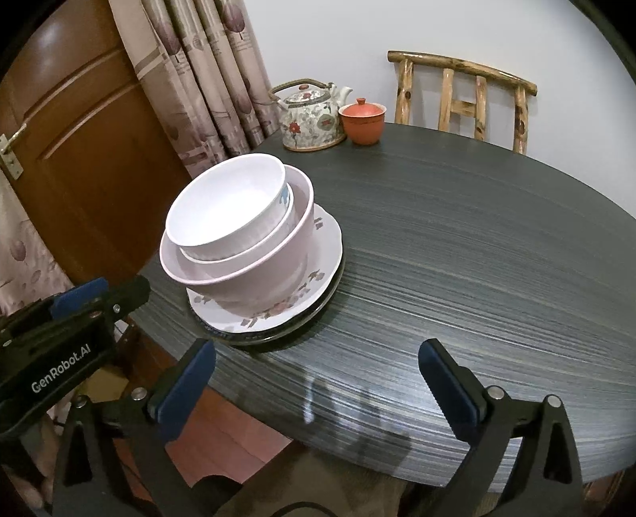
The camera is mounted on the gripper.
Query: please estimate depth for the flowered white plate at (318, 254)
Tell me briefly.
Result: Estimated at 248 mm.
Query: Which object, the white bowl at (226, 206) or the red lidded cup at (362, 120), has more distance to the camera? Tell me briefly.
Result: It's the red lidded cup.
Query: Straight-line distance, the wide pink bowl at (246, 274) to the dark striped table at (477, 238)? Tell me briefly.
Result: 274 mm
